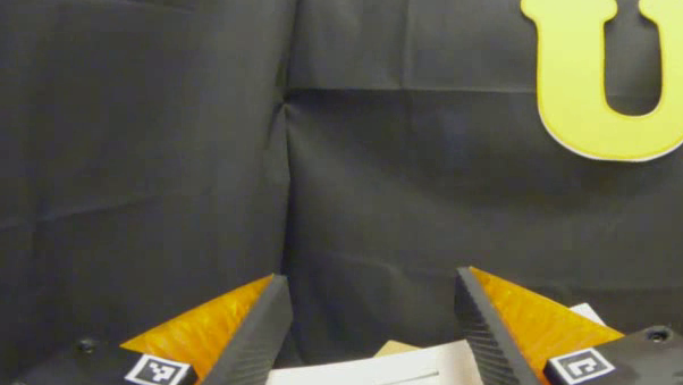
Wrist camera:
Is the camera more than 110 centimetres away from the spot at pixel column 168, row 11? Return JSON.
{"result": false}
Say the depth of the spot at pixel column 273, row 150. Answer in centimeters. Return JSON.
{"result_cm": 86.8}
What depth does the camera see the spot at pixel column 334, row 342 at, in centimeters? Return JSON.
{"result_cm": 95.2}
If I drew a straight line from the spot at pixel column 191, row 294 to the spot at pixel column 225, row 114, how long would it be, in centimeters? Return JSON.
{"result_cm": 46.1}
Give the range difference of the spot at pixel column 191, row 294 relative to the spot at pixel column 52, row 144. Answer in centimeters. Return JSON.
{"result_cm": 28.3}
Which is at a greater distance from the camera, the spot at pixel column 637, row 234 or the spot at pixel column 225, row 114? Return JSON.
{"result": "spot at pixel column 225, row 114"}
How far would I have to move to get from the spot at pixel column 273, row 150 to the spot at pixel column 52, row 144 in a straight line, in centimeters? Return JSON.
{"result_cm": 52.1}
